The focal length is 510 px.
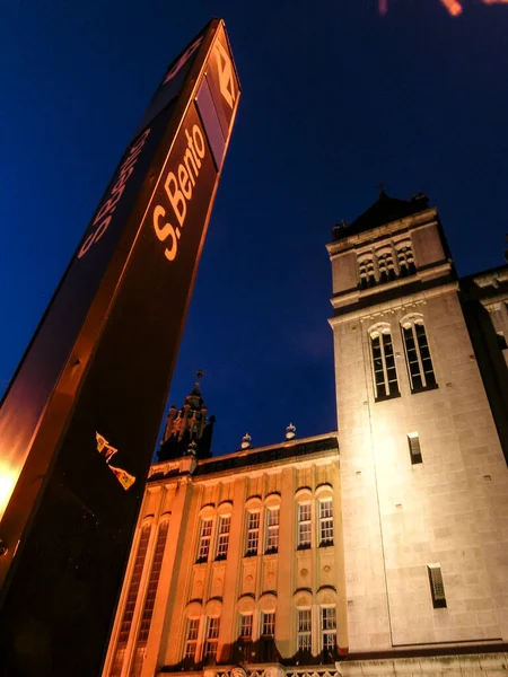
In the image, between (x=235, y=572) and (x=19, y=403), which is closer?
(x=19, y=403)

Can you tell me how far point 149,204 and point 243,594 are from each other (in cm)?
2036

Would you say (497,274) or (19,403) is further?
(497,274)

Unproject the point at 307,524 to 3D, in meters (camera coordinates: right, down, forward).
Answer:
(2.42, 8.38, 23.19)

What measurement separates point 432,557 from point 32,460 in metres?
18.4

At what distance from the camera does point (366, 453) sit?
22547mm

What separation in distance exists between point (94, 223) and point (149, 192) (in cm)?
117

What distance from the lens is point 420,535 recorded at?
19328mm

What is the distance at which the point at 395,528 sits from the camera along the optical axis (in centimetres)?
1989

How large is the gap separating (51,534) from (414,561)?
59.8 feet

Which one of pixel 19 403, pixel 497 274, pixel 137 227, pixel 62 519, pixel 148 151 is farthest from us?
pixel 497 274

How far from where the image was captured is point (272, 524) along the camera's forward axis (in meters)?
24.0

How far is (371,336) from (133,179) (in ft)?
72.9

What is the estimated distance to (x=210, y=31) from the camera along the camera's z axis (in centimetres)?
1003

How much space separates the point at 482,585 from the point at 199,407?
21.1m

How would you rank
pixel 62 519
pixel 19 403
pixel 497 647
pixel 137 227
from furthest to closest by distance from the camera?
pixel 497 647
pixel 137 227
pixel 19 403
pixel 62 519

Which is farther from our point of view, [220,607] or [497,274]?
[497,274]

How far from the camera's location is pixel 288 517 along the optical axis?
23406mm

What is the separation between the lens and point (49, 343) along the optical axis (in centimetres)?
511

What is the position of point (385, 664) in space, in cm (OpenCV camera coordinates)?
(439, 1088, 1717)

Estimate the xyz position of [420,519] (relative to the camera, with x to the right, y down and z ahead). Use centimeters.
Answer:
(636, 692, 1964)

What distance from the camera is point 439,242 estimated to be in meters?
29.4

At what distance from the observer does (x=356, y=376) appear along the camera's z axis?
2570 cm
